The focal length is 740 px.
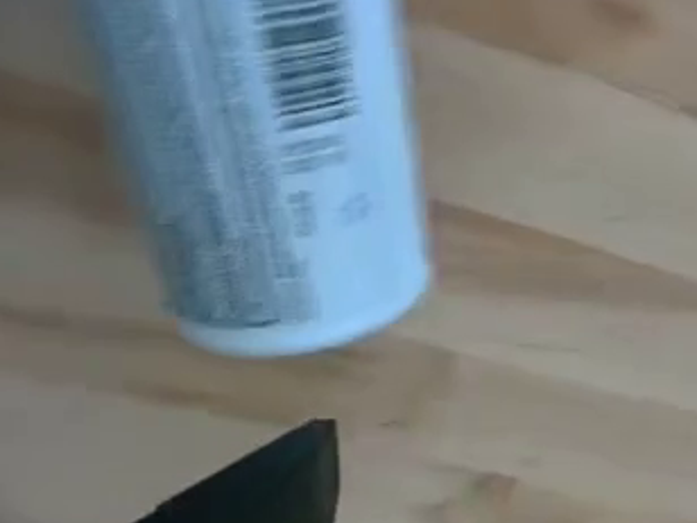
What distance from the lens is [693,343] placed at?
0.213 m

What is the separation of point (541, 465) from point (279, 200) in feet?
0.481

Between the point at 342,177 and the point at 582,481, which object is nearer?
the point at 342,177

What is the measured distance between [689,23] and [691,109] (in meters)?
0.022

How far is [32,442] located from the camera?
23.8cm

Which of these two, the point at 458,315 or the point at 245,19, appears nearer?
the point at 245,19

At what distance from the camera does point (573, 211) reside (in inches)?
7.81

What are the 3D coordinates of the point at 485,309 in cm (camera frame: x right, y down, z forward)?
(4.0, 1.4, 21.2)

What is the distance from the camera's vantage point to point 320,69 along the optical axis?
0.132 m

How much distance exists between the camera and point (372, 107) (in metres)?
0.140

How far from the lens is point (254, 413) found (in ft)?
0.755

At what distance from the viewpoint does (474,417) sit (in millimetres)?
228

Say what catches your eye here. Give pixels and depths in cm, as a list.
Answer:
- bottle (241, 118): 13.0 cm

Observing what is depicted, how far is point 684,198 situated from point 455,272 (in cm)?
6.8

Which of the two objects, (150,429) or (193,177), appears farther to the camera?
(150,429)

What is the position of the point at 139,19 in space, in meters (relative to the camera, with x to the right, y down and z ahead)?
(-0.032, -0.038, 0.126)

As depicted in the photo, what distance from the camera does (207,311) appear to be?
149mm

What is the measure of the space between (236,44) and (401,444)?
0.146 m
